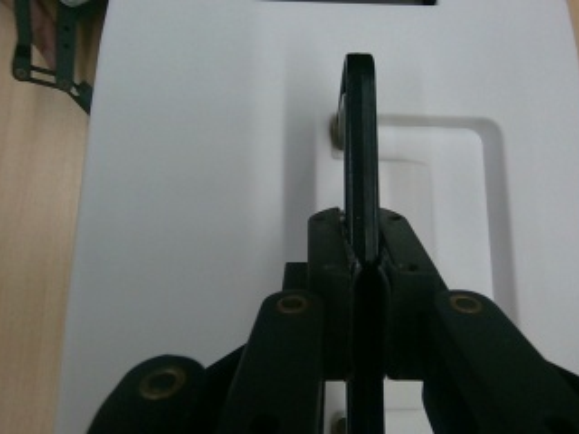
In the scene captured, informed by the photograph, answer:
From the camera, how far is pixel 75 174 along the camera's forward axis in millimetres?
300

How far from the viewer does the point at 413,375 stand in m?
0.078

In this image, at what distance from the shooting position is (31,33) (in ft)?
0.846

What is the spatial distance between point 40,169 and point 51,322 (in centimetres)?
11.1

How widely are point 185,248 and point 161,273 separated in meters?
0.011

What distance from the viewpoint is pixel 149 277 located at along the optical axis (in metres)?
0.132

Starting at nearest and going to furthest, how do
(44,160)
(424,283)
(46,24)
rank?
(424,283) → (46,24) → (44,160)

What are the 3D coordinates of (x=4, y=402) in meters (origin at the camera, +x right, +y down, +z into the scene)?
(-0.189, 0.124, 0.275)

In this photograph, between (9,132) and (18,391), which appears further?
(9,132)

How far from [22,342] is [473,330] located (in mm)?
312

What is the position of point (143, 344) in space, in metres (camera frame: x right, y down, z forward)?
(-0.046, 0.040, 0.127)

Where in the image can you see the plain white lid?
[199, 181]

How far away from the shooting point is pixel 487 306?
6.8 cm

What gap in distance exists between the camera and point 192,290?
13.1 centimetres

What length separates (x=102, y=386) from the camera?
124mm

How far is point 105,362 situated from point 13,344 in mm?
207

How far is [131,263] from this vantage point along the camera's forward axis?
0.132 m

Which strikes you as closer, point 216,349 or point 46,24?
point 216,349

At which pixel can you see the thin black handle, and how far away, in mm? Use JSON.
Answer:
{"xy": [359, 143], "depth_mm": 90}
